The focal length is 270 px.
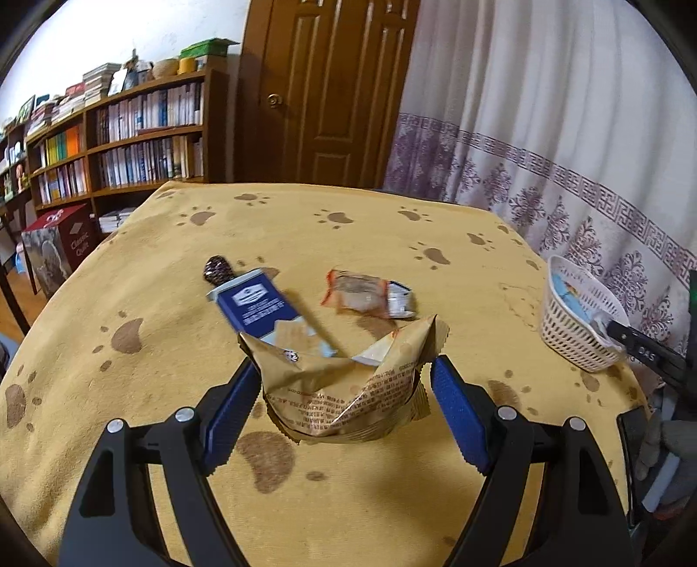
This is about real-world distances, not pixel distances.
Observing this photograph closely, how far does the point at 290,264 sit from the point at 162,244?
184 millimetres

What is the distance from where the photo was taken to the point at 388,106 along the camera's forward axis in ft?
3.64

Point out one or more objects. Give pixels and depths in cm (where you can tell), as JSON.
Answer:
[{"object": "paw-print tablecloth", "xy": [305, 226], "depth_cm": 39.4}, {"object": "crumpled tan snack bag", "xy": [349, 393], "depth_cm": 8.9}, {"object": "basket", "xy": [575, 323], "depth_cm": 20.6}, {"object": "wooden door", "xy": [331, 87], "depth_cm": 103.3}, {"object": "red box", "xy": [57, 248]}, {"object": "bookshelf", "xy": [131, 130]}]

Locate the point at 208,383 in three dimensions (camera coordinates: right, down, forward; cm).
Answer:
(-10.8, 7.5, 18.1)

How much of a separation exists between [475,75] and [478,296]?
87.6 cm

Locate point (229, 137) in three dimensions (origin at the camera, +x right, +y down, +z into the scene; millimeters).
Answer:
(-593, -763, 1117)

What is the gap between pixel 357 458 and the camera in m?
0.16

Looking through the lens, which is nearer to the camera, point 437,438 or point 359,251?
point 437,438

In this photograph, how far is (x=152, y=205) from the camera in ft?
1.21

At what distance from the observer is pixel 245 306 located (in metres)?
0.22

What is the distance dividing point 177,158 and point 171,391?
1269mm

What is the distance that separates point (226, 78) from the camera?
893 mm

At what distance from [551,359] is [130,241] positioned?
0.57 meters

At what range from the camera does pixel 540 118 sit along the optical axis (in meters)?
0.41

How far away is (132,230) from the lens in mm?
297

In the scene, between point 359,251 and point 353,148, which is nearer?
point 359,251

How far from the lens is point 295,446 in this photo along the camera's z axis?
159 millimetres

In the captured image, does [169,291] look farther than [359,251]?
No
